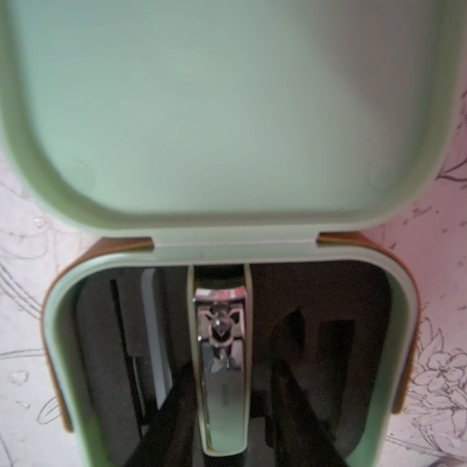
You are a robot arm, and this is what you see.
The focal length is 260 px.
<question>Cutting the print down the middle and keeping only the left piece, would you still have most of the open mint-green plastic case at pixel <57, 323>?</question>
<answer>yes</answer>
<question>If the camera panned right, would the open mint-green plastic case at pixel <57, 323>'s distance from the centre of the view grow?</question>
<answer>yes</answer>
